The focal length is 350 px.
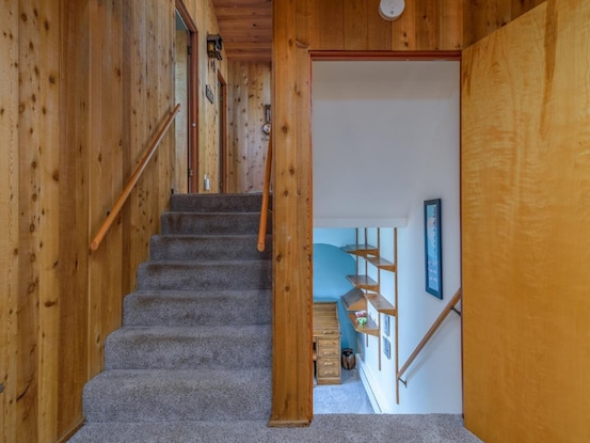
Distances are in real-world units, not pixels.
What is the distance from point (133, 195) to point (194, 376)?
129cm

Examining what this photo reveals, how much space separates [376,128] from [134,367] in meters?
2.16

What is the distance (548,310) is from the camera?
4.29 ft

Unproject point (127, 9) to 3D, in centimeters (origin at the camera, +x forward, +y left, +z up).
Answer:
(237, 110, 140)

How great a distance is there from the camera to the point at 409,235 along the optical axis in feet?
10.3

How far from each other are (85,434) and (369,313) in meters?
3.93

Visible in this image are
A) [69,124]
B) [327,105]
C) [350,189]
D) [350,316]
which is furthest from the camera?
[350,316]

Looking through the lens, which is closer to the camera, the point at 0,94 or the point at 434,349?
the point at 0,94

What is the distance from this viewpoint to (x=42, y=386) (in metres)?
1.61

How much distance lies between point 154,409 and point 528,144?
2.17 m

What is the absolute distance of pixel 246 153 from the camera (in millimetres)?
5791

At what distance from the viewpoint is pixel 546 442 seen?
4.32 feet

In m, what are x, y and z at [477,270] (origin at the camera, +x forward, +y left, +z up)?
(1.64, -0.88, -0.24)

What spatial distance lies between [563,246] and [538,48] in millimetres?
793

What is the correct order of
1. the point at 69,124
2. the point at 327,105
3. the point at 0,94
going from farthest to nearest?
1. the point at 327,105
2. the point at 69,124
3. the point at 0,94

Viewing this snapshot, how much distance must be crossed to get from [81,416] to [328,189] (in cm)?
217

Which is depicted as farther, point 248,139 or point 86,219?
point 248,139

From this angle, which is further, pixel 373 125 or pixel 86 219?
pixel 373 125

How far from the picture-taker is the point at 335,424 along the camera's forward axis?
1.77 m

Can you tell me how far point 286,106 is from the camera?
174 centimetres

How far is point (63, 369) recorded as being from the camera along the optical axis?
1.74m

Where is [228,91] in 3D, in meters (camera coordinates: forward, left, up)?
(5.71, 1.06, 2.11)

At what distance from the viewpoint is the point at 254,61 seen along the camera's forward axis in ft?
18.8
